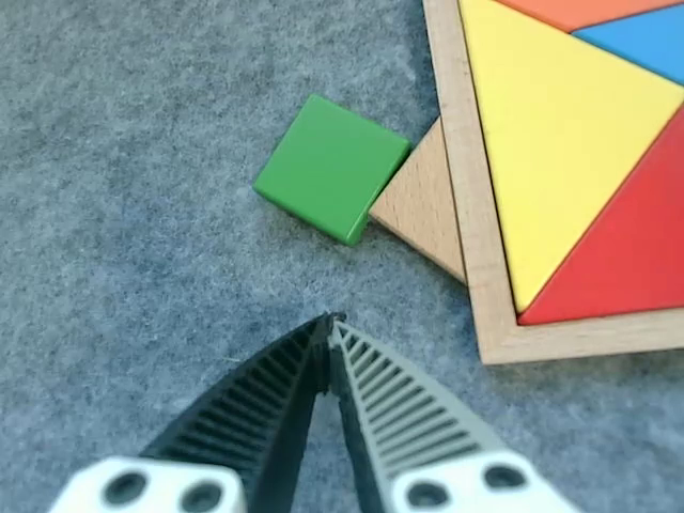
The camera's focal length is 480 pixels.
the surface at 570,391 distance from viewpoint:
128 mm
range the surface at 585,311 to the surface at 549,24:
80 mm
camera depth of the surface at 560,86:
131 mm
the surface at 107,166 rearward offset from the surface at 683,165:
62 mm
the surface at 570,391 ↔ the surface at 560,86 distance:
82 mm
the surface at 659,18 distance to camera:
126 mm
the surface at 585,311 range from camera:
120 mm
